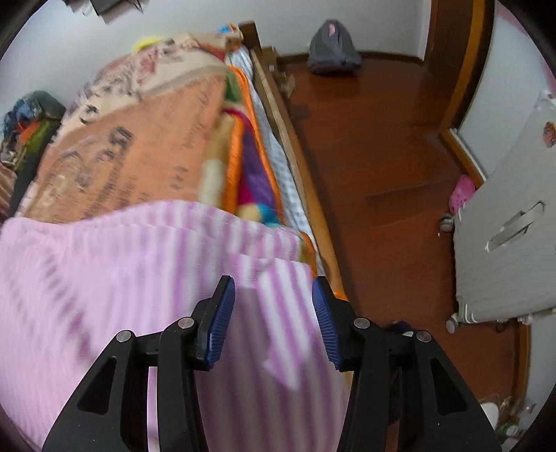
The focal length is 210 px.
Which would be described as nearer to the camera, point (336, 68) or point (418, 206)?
point (418, 206)

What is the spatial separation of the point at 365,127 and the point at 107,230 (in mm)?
989

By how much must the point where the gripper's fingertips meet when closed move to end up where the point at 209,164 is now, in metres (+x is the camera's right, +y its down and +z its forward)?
(-0.050, -0.090, 0.031)

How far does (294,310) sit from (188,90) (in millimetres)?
283

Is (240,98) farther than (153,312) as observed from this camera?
Yes

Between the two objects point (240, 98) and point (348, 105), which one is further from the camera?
point (348, 105)

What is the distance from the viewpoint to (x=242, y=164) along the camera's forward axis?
0.194 metres

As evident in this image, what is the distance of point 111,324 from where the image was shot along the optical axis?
0.303ft

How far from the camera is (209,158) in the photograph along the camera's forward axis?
162 millimetres

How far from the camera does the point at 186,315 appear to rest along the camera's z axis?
98 mm

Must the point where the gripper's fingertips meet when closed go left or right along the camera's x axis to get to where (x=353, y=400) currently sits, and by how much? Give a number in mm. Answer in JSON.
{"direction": "right", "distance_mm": 22}

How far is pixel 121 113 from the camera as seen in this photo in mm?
221

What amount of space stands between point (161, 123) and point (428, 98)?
4.810 ft

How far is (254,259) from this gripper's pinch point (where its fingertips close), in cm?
2.2

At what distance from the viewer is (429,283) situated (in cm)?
52.2

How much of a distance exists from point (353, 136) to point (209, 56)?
27.74 inches

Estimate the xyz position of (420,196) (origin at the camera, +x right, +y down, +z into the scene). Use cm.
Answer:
(54.6, -12.7, 63.7)

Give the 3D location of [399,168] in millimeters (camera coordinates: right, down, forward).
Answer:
(498, -244, 699)

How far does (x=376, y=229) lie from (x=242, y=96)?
55.9 centimetres

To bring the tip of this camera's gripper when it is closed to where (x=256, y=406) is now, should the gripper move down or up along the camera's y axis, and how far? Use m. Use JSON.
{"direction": "down", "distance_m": 0.052}

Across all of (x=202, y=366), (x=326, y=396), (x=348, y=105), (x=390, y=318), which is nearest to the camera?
(x=202, y=366)

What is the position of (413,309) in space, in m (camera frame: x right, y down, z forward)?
(0.422, 0.231, 0.505)

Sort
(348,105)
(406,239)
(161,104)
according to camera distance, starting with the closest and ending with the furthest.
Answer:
(161,104) < (406,239) < (348,105)

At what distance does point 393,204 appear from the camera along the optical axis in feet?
2.123

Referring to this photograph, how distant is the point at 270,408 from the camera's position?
3.26 inches

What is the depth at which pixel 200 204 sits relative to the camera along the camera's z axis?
0.137m

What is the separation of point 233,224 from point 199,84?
221 mm
